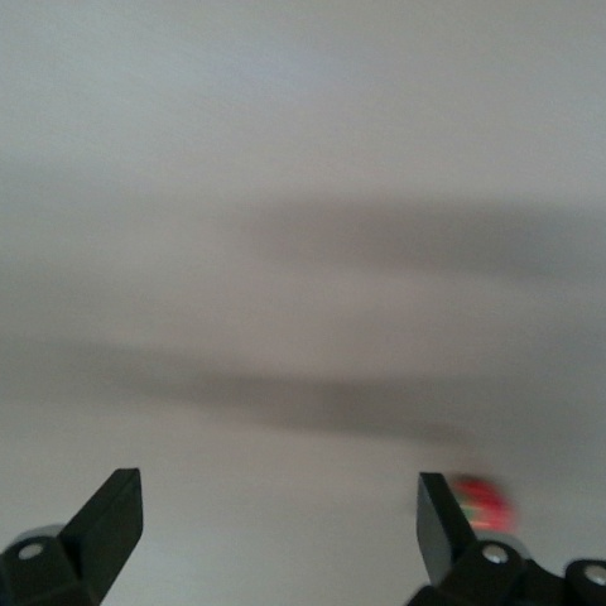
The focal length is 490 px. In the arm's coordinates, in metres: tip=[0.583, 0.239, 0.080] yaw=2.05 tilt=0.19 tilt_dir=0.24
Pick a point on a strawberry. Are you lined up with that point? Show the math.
Strawberry: pixel (485, 503)
Going straight down, the gripper lands at: (301, 367)
Offset right in the image ≈ 0.096 m
Offset up in the image ≈ -0.071 m
Image right, in the arm's axes = (cos(yaw), sin(yaw)) = (cos(2.05), sin(2.05)) = (-0.461, 0.887)
Image up, in the arm's axes = (-sin(yaw), cos(yaw)) = (-0.887, -0.461)
Move = offset right × image right + offset up × image up = 0.096 × (-0.461, 0.887) + (-0.071) × (-0.887, -0.461) = (0.019, 0.118) m
Goal = tip + move = (0.583, 0.239) + (0.019, 0.118) = (0.602, 0.357) m
Distance to move = √(0.019² + 0.118²) = 0.120 m
Lined up (within 0.02 m)? 0.120 ≥ 0.02, so no
